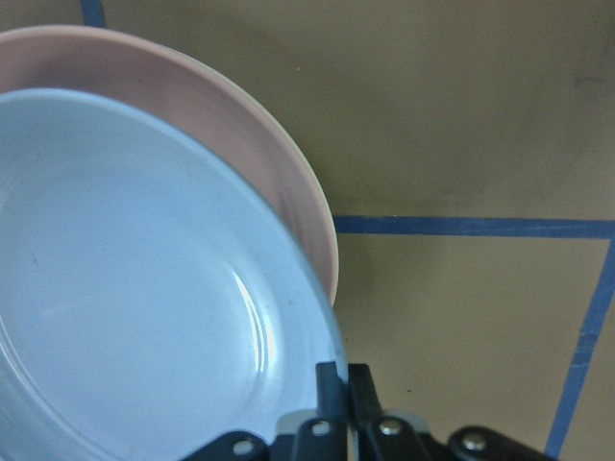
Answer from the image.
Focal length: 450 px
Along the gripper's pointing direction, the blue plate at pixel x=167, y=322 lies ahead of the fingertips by 1.5 in.
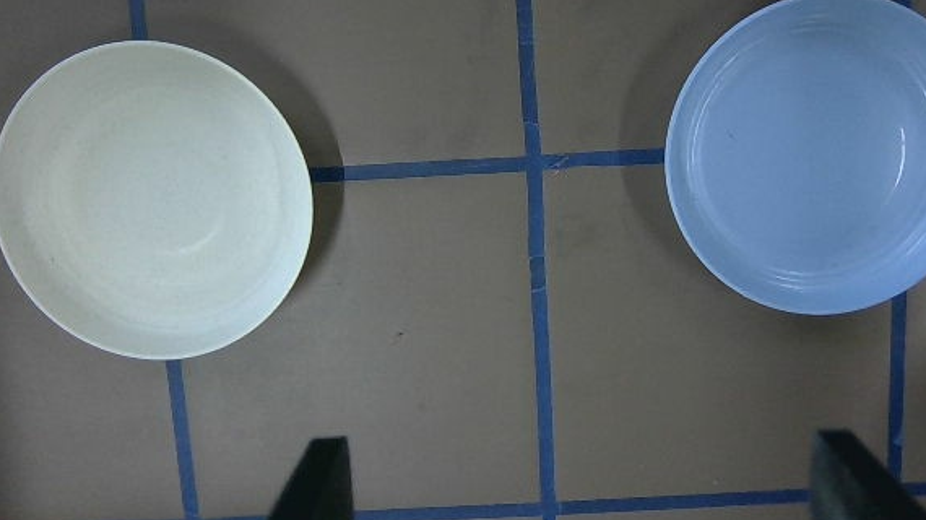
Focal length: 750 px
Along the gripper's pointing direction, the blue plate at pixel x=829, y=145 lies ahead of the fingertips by 13.1 in.
